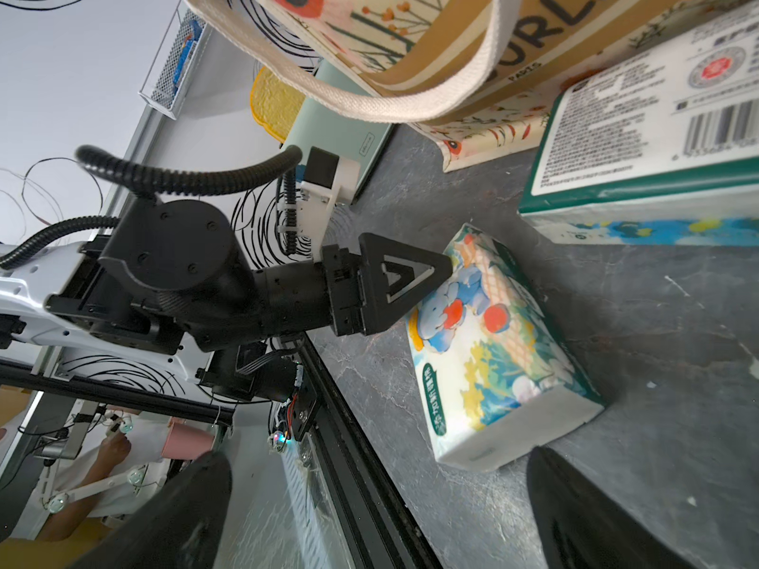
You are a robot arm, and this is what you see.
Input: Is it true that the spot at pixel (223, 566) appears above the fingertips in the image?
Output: no
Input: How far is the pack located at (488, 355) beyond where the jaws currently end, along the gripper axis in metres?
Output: ~0.087 m
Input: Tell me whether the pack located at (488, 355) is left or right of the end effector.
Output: right
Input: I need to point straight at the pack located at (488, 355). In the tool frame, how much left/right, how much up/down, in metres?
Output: 0.063 m to the right, then 0.030 m down
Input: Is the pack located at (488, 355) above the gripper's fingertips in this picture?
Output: yes
